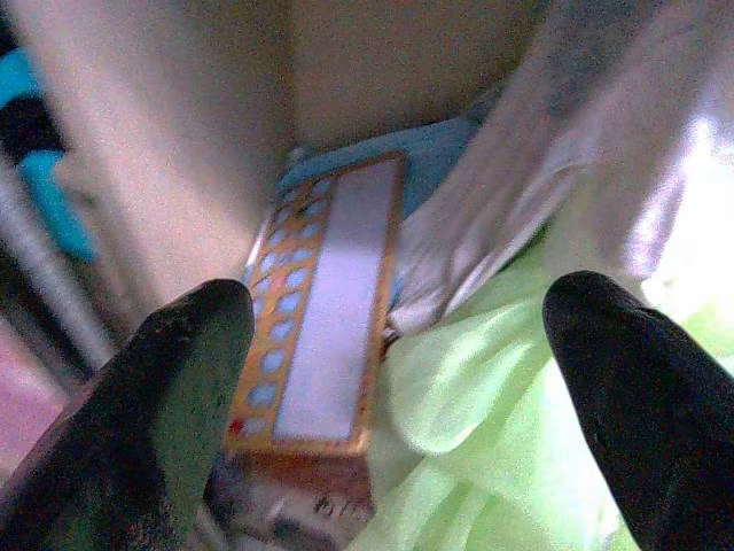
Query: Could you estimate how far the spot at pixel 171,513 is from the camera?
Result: around 2.6 in
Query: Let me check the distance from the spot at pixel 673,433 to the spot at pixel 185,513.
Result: around 2.8 in
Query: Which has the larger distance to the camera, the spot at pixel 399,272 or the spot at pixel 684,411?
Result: the spot at pixel 399,272
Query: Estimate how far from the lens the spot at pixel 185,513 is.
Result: around 2.7 in
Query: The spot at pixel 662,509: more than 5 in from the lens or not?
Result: no
